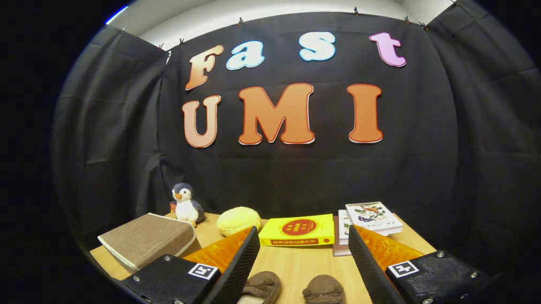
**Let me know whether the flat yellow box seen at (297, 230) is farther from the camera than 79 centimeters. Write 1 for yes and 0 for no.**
0

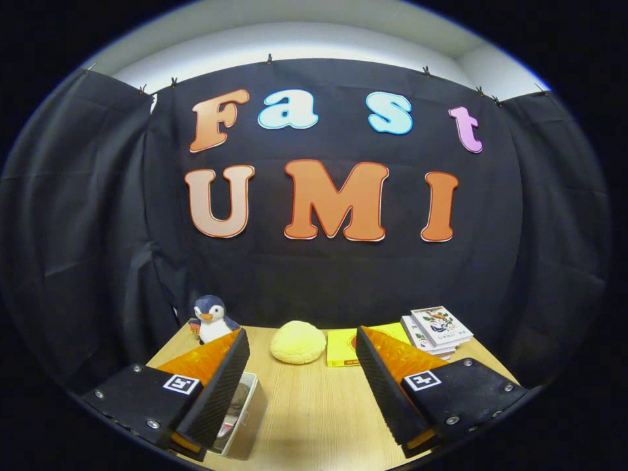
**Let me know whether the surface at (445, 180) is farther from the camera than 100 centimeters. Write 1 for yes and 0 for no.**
0

